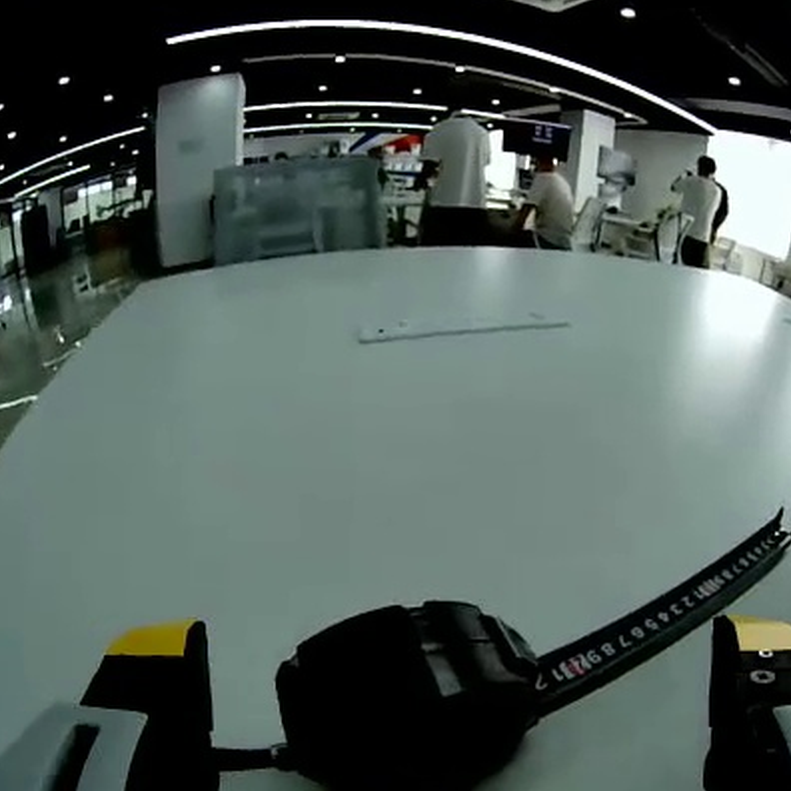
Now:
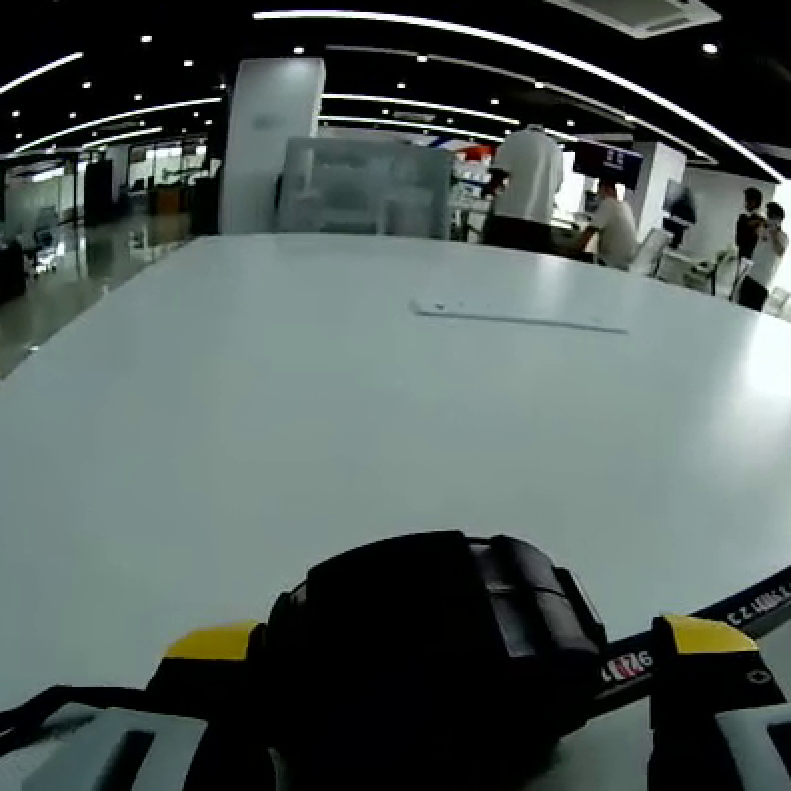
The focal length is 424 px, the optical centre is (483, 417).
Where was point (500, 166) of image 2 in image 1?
[429, 157]
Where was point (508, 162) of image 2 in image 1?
[437, 153]
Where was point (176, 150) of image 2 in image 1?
[108, 185]
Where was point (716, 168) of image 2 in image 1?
[646, 128]
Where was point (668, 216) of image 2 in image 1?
[603, 182]
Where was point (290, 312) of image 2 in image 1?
[242, 356]
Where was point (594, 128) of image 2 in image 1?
[520, 104]
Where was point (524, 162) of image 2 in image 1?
[452, 153]
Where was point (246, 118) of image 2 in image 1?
[172, 145]
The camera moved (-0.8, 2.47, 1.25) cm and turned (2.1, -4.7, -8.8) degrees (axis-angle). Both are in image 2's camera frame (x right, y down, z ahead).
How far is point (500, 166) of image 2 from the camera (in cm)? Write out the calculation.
In image 1: (429, 157)
Lens distortion: too large to triangulate
Depth: about 255.5 cm
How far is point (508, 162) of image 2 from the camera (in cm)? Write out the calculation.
In image 1: (437, 153)
Lens distortion: too large to triangulate
Depth: about 251.8 cm
